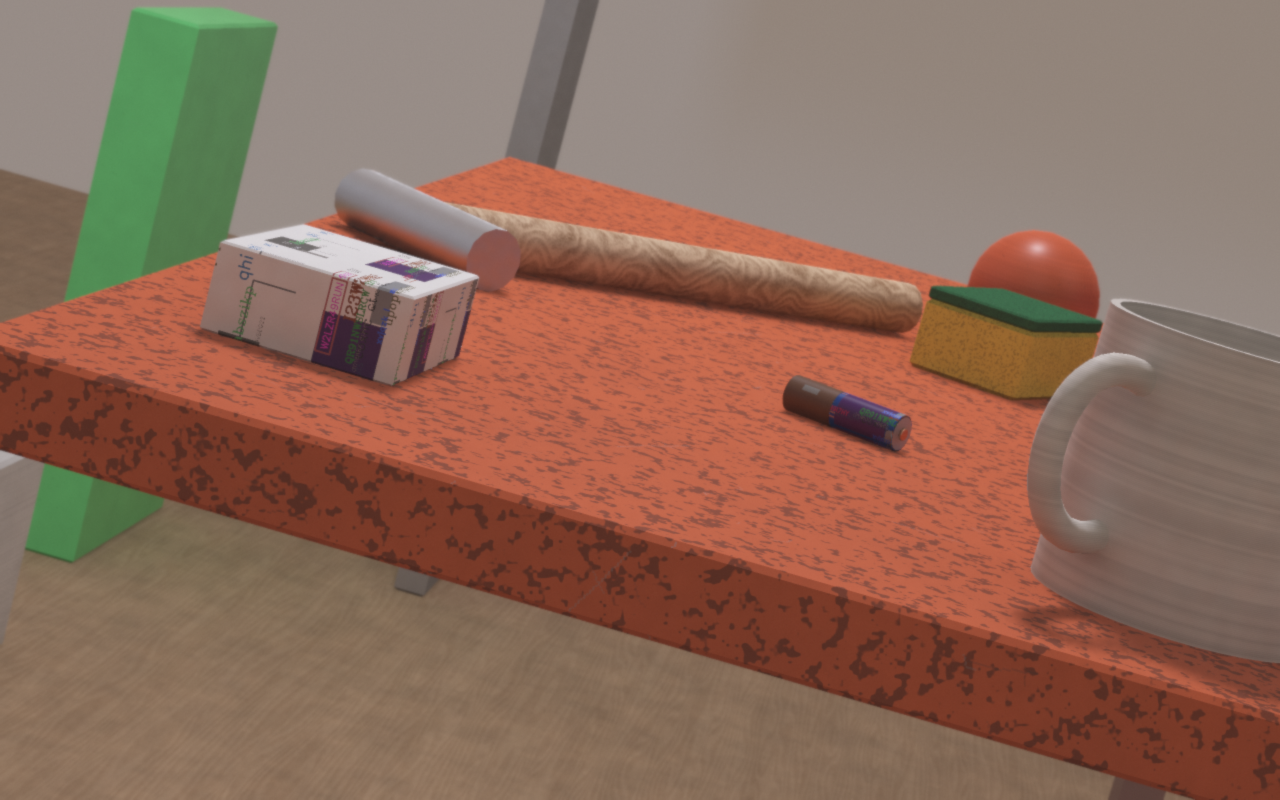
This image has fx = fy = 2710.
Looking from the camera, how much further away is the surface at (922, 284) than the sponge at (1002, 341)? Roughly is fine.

By about 0.4m.

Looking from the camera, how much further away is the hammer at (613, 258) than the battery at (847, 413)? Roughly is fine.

By about 0.2m.

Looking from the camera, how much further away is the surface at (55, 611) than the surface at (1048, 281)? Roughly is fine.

By about 1.5m.

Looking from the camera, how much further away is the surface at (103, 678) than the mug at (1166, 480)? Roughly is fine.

By about 1.9m.

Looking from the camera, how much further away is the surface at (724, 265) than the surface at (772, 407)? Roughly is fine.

By about 0.2m.

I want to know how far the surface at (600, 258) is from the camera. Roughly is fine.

Depth: 1.2m.

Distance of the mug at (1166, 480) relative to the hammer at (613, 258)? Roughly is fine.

Estimated: 0.5m.

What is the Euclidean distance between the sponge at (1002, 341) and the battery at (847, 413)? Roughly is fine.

Estimated: 0.2m.

